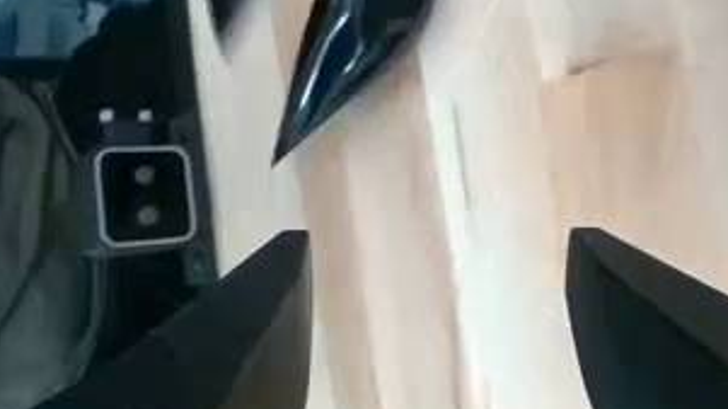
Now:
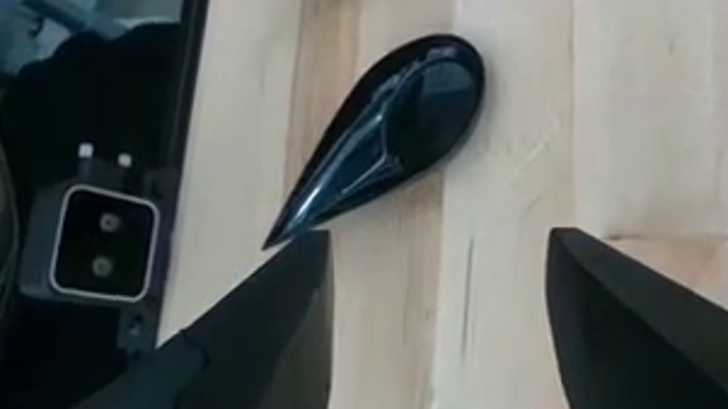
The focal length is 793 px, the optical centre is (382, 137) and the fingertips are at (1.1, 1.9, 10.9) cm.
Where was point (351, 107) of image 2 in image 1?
[319, 11]
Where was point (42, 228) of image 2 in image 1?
[83, 195]
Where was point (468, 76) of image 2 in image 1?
out of view
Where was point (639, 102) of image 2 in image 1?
out of view
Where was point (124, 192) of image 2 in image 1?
[152, 144]
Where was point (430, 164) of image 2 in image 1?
[399, 45]
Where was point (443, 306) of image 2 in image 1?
[443, 177]
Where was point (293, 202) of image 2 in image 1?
[290, 112]
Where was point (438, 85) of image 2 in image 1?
out of view
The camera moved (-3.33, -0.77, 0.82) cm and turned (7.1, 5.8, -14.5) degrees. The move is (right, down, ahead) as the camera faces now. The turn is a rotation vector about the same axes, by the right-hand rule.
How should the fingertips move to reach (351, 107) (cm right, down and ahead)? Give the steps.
Same point in image 1: (319, 11)
Lens distortion: small
Corrected for the turn = (319, 11) rotated by (-7.1, -5.8, 14.5) degrees = (261, 87)
Shift in x = 261 − 351 = -90 px
Pixels from centre = 261 − 382 = -121 px
Depth = (focal length × move right − pixels from centre × move ahead) ÷ shift = (793 × (-3.33) − (-121) × 0.82) ÷ (-90) = (-2640.69 − (-99.22)) ÷ (-90) = -2541.47 ÷ (-90) = 28.2 cm
Right of the camera = (x − centre x) × depth ÷ focal length = (351 − 382) × 28.2 ÷ 793 = -1.1 cm
Down from the camera = (y − centre y) × depth ÷ focal length = (107 − 137) × 28.2 ÷ 793 = -1.1 cm
Offset = (right, down, depth) − fingertips = (-1.1, -1.1, 28.2) − (1.1, 1.9, 10.9) = (-2.2, -3.0, 17.3) cm
Would closing now pinch that exact spot? no
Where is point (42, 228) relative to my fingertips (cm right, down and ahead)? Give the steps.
Same point in image 1: (83, 195)
Lens distortion: small
Corrected for the turn = (83, 195) rotated by (-7.1, -5.8, 14.5) degrees = (-34, 207)
Shift in x = -34 − 42 = -76 px
Pixels from centre = -34 − 382 = -416 px
Depth = (focal length × move right − pixels from centre × move ahead) ÷ shift = (793 × (-3.33) − (-416) × 0.82) ÷ (-76) = (-2640.69 − (-341.12)) ÷ (-76) = -2299.57 ÷ (-76) = 30.3 cm
Right of the camera = (x − centre x) × depth ÷ focal length = (42 − 382) × 30.3 ÷ 793 = -13.0 cm
Down from the camera = (y − centre y) × depth ÷ focal length = (228 − 137) × 30.3 ÷ 793 = 3.5 cm
Offset = (right, down, depth) − fingertips = (-13.0, 3.5, 30.3) − (1.1, 1.9, 10.9) = (-14.1, 1.6, 19.4) cm
Would closing now pinch that exact spot? no
